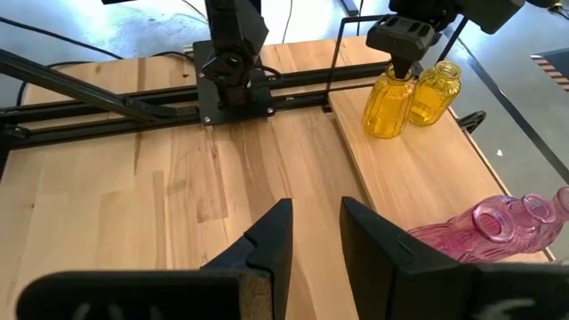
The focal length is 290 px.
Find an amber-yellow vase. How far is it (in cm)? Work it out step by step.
Position in the image: (388, 105)
Edge pixels: (369, 97), (409, 107)
Apparent size = sqrt((409 - 369)**2 + (107 - 97)**2) = 41 px
Physical size ~ 5.8 cm
Depth = focal length * physical size / apparent size = 290 * 5.8 / 41 = 41.0 cm
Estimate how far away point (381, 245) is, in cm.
6.7
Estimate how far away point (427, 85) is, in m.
0.43
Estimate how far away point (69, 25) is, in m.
1.83
